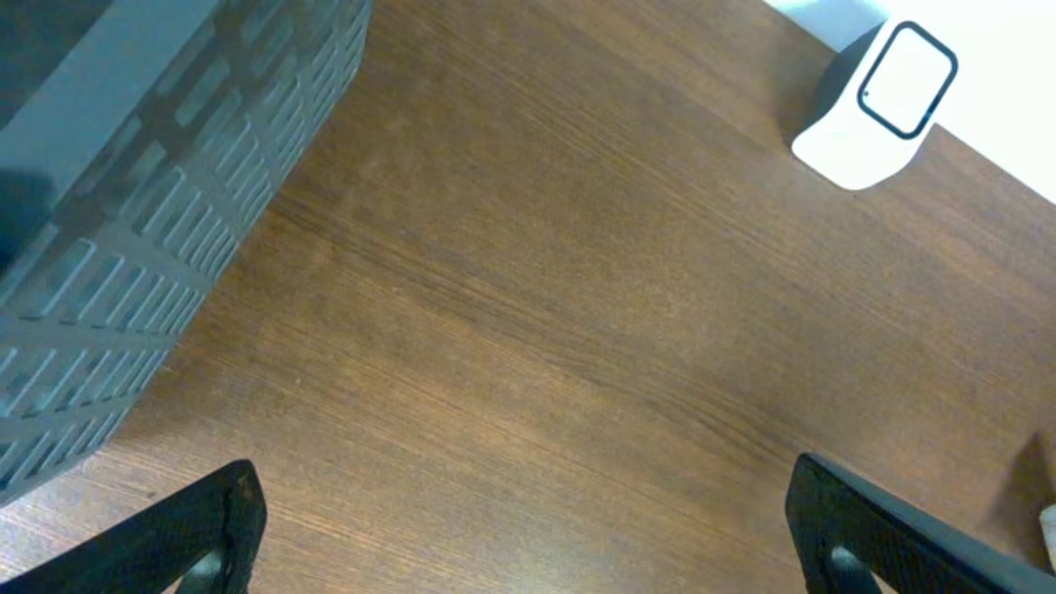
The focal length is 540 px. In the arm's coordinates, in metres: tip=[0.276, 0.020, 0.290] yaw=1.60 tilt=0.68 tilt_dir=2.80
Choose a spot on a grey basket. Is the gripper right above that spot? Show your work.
Grey basket: at (174, 170)
Going straight down, the gripper lands at: (409, 413)
Offset right in the image ≈ -0.097 m
Offset up in the image ≈ 0.092 m
Image right, in the arm's axes = (cos(yaw), sin(yaw)) = (cos(1.60), sin(1.60)) = (-0.029, 1.000)
Image up, in the arm's axes = (-sin(yaw), cos(yaw)) = (-1.000, -0.029)
Move = offset right × image right + offset up × image up = -0.097 × (-0.029, 1.000) + 0.092 × (-1.000, -0.029) = (-0.089, -0.100) m
Target = tip + move = (0.276, 0.020) + (-0.089, -0.100) = (0.187, -0.080) m
Distance to move = √((-0.089)² + (-0.100)²) = 0.134 m
Lined up (within 0.02 m)? 0.134 ≥ 0.02, so no
